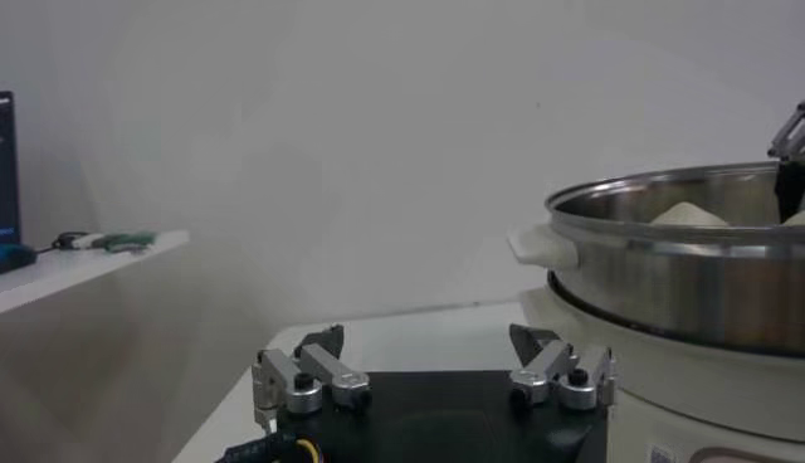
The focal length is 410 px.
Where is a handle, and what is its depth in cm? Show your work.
Location: (544, 248)
Edges: (511, 247), (575, 247)
Size in pixels = 575 - 511 = 64 px
True size ≈ 5.2 cm
Distance from the camera = focal length × true size / size in pixels = 410 × 5.2 / 64 = 33.3 cm
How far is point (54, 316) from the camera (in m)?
0.788
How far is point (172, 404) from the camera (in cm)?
81.7
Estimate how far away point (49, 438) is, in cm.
84.8
